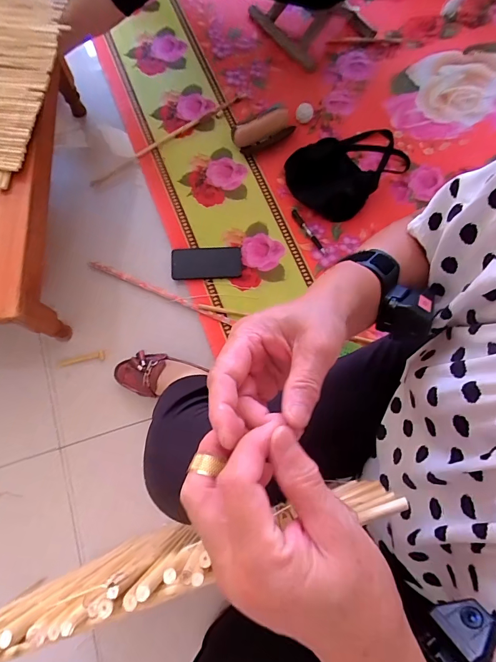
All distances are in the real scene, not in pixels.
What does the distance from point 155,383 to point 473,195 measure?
1.998 feet

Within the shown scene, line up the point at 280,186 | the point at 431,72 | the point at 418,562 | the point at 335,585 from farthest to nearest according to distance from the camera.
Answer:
the point at 431,72 → the point at 280,186 → the point at 418,562 → the point at 335,585

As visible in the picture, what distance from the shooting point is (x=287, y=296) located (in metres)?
0.836

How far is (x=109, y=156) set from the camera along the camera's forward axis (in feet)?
3.593

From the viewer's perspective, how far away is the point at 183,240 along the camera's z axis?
860 mm

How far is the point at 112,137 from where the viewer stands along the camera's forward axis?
1.062 m

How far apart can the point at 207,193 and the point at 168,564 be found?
786 mm

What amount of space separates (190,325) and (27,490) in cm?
47.3

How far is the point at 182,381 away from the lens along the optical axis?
1.738 feet

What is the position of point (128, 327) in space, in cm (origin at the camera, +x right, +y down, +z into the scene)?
(-26.6, -0.8, 81.0)

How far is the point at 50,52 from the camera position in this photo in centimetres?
67.0

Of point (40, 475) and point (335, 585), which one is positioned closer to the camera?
point (335, 585)

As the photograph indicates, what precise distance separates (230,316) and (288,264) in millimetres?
182

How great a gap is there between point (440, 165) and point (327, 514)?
0.981 m

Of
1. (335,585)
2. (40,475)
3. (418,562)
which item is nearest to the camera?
(335,585)

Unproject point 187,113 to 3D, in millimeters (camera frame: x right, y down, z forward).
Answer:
(-148, -532, 887)

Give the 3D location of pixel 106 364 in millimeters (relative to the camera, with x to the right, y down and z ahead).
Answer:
(-317, 75, 809)

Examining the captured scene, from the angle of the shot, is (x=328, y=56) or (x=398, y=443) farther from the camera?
(x=328, y=56)

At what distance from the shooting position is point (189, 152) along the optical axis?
89.0 centimetres

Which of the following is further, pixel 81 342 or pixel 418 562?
pixel 81 342

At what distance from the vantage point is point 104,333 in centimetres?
80.7

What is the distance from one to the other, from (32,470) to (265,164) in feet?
2.810

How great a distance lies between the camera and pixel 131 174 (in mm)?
909
